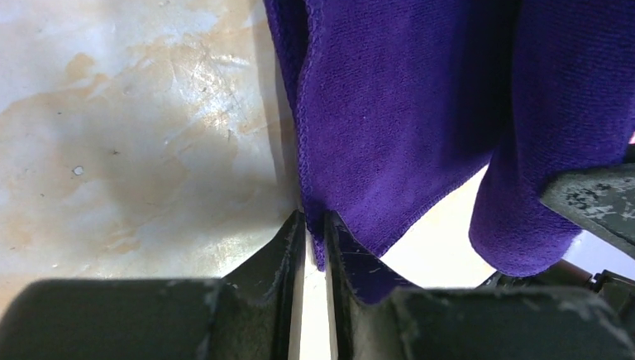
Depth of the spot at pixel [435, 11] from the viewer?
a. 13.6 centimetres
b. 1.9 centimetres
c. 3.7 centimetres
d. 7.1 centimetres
a
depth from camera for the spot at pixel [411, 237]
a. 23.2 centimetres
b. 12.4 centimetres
a
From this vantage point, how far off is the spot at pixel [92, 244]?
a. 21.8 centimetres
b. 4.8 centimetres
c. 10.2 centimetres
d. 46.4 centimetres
c
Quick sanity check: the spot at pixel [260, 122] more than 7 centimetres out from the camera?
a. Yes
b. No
a
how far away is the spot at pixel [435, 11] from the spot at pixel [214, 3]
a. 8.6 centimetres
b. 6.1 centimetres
a
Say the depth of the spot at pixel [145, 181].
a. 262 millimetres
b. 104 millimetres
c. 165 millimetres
b
